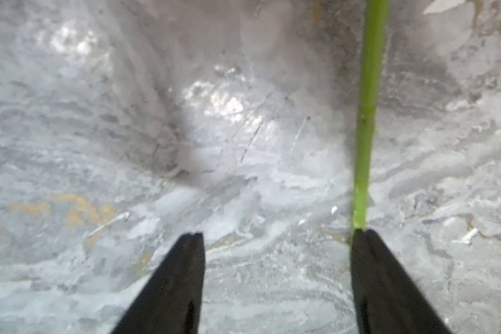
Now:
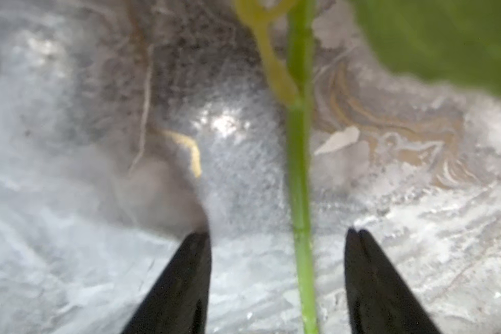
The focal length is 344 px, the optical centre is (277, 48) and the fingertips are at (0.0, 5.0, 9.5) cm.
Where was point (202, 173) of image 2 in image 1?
[319, 21]
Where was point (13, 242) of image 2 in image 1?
[141, 81]
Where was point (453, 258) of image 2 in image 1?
out of view
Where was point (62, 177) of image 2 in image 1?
[198, 7]
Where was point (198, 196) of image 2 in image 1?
[312, 49]
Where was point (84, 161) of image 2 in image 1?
out of view
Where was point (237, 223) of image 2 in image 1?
[341, 90]
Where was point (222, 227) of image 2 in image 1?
[327, 92]
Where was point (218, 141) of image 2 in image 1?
out of view
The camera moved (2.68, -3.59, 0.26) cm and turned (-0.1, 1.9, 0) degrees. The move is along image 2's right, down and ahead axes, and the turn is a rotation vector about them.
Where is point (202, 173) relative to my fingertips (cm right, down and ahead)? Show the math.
In image 1: (319, 21)
Lens distortion: small
With the camera's turn undone = (319, 21) rotated by (0.1, -1.9, 0) degrees = (307, 20)
Disparity in y = 20 - 173 = -153 px
Pixels from centre = 20 - 48 = -28 px
Depth = (focal length * move down - pixels from centre * move ahead) / disparity = (344 * (-3.59) - (-28) * 0.26) / (-153) = (-1234.96 - (-7.28)) / (-153) = -1227.68 / (-153) = 8.0 cm
Right of the camera ≈ -1.7 cm
Down from the camera ≈ 2.7 cm
From the fingertips = (right, down, depth) - fingertips = (-1.7, 2.7, 8.0) - (0.0, 5.0, 9.5) = (-1.7, -2.3, -1.5) cm
Between the fingers? no
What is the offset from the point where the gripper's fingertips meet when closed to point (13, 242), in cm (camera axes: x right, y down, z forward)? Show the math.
In image 1: (141, 81)
Lens distortion: small
With the camera's turn undone = (141, 81) rotated by (0.1, -1.9, 0) degrees = (128, 81)
Disparity in y = 81 - 242 = -161 px
Pixels from centre = 81 - 48 = 33 px
Depth = (focal length * move down - pixels from centre * move ahead) / disparity = (344 * (-3.59) - 33 * 0.26) / (-161) = (-1234.96 - 8.58) / (-161) = -1243.54 / (-161) = 7.7 cm
Right of the camera ≈ -5.9 cm
Down from the camera ≈ 4.1 cm
From the fingertips = (right, down, depth) - fingertips = (-5.9, 4.1, 7.7) - (0.0, 5.0, 9.5) = (-5.9, -0.9, -1.8) cm
Between the fingers? no
